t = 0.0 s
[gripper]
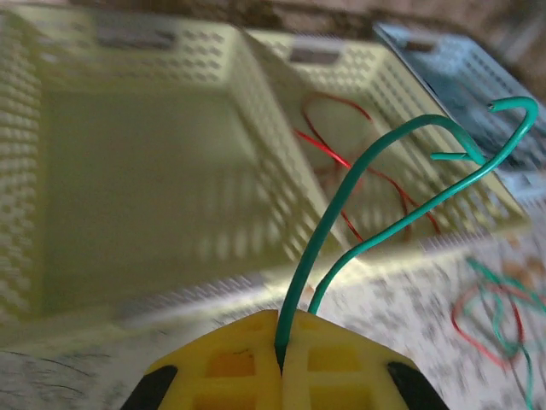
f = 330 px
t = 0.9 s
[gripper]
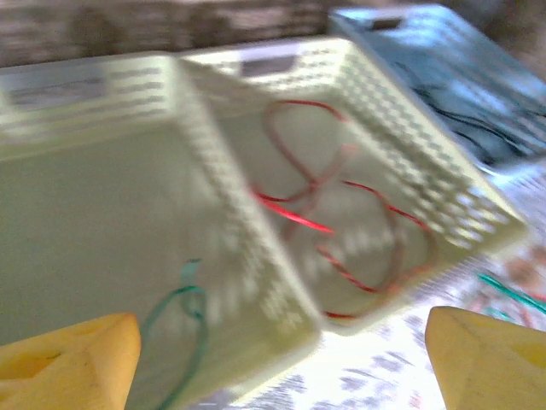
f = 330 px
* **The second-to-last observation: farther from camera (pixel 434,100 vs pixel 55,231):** pixel 434,100
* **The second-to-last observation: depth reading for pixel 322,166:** 38 centimeters
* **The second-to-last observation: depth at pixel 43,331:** 15 centimeters
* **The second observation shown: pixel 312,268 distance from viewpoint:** 30 centimeters
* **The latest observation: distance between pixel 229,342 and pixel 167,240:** 10 centimeters
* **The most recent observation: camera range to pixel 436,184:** 34 centimeters
